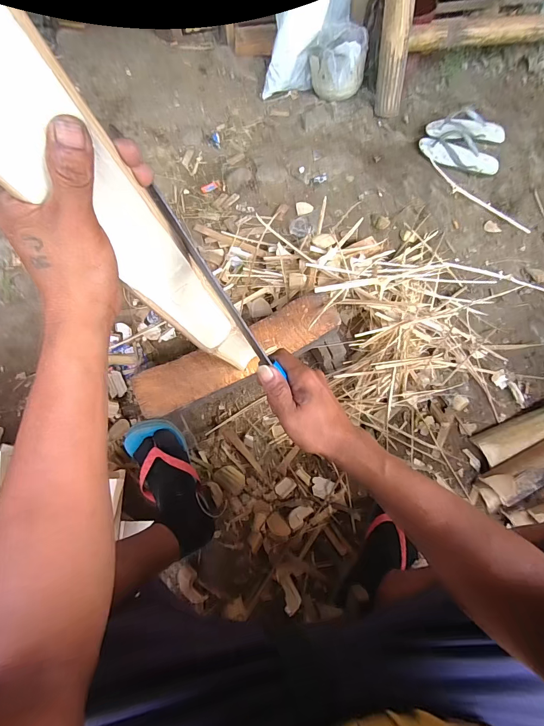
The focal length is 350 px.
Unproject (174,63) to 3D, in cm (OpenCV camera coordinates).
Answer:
(-35.2, -108.5, 126.1)

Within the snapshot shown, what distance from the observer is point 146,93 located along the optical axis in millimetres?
1198

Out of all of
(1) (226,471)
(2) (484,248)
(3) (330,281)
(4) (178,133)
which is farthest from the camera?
(4) (178,133)

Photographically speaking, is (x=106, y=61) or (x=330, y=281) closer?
(x=330, y=281)

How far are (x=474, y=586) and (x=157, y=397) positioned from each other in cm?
54.2

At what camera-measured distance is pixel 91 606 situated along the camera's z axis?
8.96 inches

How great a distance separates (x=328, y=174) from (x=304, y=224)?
8.23 inches

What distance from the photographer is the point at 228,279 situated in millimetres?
907

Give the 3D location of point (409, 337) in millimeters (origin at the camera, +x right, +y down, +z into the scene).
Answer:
(309, -58, 779)

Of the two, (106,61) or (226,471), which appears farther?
(106,61)

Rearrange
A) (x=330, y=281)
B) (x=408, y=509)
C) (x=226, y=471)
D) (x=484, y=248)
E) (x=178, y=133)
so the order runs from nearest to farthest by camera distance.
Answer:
(x=408, y=509) < (x=226, y=471) < (x=330, y=281) < (x=484, y=248) < (x=178, y=133)

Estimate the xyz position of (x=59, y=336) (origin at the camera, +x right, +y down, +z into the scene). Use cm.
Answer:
(-14.3, -1.8, 23.3)

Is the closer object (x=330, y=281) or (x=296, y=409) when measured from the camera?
(x=296, y=409)

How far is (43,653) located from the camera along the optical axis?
203 millimetres

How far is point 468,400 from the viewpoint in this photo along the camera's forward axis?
81.9 centimetres

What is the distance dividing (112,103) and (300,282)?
0.962 m

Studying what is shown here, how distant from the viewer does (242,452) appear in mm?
730

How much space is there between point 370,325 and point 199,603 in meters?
0.652

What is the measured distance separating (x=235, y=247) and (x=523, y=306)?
0.800 meters

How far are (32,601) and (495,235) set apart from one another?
128.1 centimetres

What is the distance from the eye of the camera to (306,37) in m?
1.085

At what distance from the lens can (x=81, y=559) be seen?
22.4cm

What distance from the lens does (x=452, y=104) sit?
1241 millimetres
